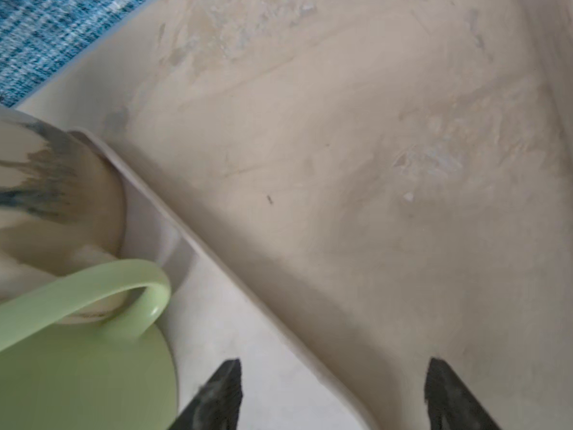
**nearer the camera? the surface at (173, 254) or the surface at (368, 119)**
Of the surface at (173, 254) and the surface at (368, 119), the lower depth value goes to the surface at (368, 119).

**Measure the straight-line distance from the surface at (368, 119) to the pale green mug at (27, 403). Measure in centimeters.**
A string stretched from the surface at (368, 119) to the pale green mug at (27, 403) would measure 15.9 cm.

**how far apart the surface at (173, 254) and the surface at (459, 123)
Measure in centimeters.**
From the surface at (173, 254) to the surface at (459, 123) it is 15.3 cm.

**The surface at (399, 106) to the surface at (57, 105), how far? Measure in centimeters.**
The segment joining the surface at (399, 106) and the surface at (57, 105) has a length of 25.6 cm.

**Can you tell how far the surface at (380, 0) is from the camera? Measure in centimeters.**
The surface at (380, 0) has a depth from the camera of 14.4 cm.

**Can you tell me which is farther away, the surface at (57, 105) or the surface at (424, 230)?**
Of the two, the surface at (57, 105) and the surface at (424, 230), the farther is the surface at (57, 105).

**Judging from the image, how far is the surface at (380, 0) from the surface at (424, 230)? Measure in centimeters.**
The distance from the surface at (380, 0) to the surface at (424, 230) is 10.4 cm.

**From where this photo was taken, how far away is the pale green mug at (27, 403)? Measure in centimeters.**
From the viewpoint of this photo, the pale green mug at (27, 403) is 12.9 cm away.

